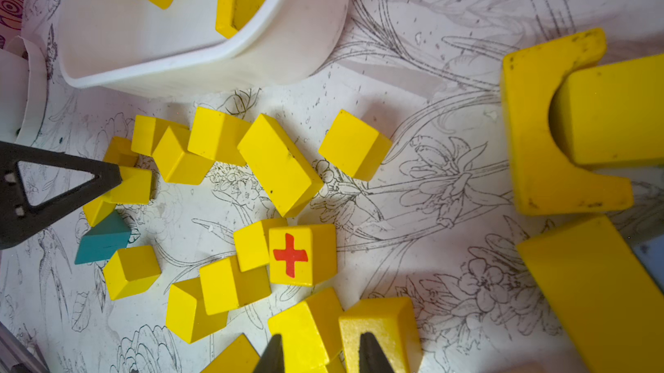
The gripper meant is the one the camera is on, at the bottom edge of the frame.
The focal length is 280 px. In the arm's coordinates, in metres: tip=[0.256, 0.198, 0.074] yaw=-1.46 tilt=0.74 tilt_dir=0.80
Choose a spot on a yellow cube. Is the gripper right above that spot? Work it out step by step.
Yellow cube: pixel (290, 181)
Where the gripper would land: (363, 317)
Gap right in the picture ≈ -0.051 m
Gap up in the picture ≈ 0.063 m
Picture right, in the arm's axes = (cos(yaw), sin(yaw)) = (cos(-1.46), sin(-1.46)) = (0.111, -0.994)
Picture up, in the arm's axes = (-sin(yaw), cos(yaw)) = (0.994, 0.111)
Move = gap right × picture right + gap up × picture up = -0.051 × (0.111, -0.994) + 0.063 × (0.994, 0.111) = (0.057, 0.058) m
Target = tip + move = (0.256, 0.198) + (0.057, 0.058) = (0.313, 0.256) m
Distance to move = √(0.057² + 0.058²) = 0.081 m
Lined up (within 0.02 m)? 0.081 ≥ 0.02, so no
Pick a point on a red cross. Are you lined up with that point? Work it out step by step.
Red cross: pixel (290, 255)
Where the gripper would land: (363, 317)
Gap right in the picture ≈ -0.041 m
Gap up in the picture ≈ 0.025 m
Picture right, in the arm's axes = (cos(yaw), sin(yaw)) = (cos(-1.46), sin(-1.46)) = (0.111, -0.994)
Picture up, in the arm's axes = (-sin(yaw), cos(yaw)) = (0.994, 0.111)
Move = gap right × picture right + gap up × picture up = -0.041 × (0.111, -0.994) + 0.025 × (0.994, 0.111) = (0.020, 0.044) m
Target = tip + move = (0.256, 0.198) + (0.020, 0.044) = (0.276, 0.242) m
Distance to move = √(0.020² + 0.044²) = 0.048 m
Lined up (within 0.02 m)? 0.048 ≥ 0.02, so no
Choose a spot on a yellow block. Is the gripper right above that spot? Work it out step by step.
Yellow block: pixel (643, 356)
Where the gripper would land: (363, 317)
Gap right in the picture ≈ 0.095 m
Gap up in the picture ≈ 0.001 m
Picture right, in the arm's axes = (cos(yaw), sin(yaw)) = (cos(-1.46), sin(-1.46)) = (0.111, -0.994)
Picture up, in the arm's axes = (-sin(yaw), cos(yaw)) = (0.994, 0.111)
Move = gap right × picture right + gap up × picture up = 0.095 × (0.111, -0.994) + 0.001 × (0.994, 0.111) = (0.012, -0.094) m
Target = tip + move = (0.256, 0.198) + (0.012, -0.094) = (0.268, 0.104) m
Distance to move = √(0.012² + (-0.094)²) = 0.095 m
Lined up (within 0.02 m)? 0.095 ≥ 0.02, so no
